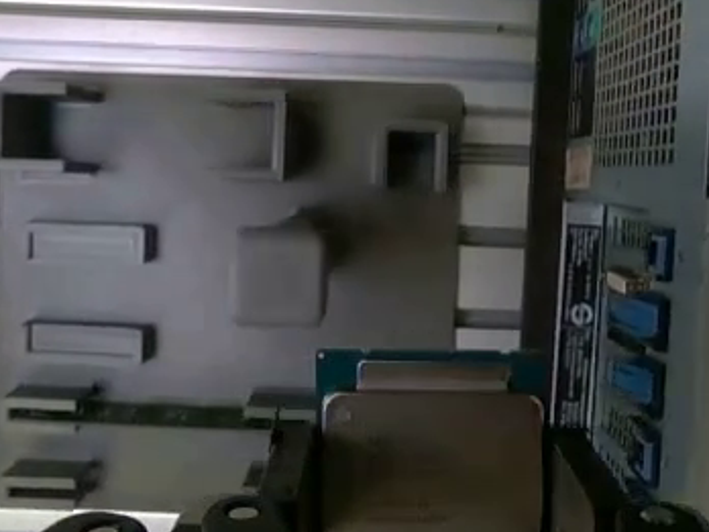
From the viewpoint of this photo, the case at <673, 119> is 9.3 in away.
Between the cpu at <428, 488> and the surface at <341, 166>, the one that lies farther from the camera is the surface at <341, 166>.
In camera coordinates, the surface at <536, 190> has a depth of 14.4 in.
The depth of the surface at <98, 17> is 14.8 in.
